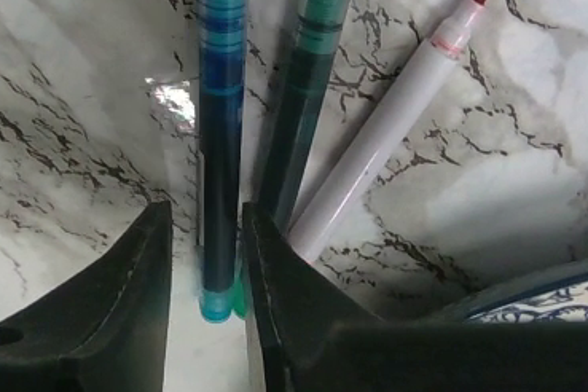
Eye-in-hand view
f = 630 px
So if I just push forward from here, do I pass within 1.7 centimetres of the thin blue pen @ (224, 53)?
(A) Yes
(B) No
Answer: B
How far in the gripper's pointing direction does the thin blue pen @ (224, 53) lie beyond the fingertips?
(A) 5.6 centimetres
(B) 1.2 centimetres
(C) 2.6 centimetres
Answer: B
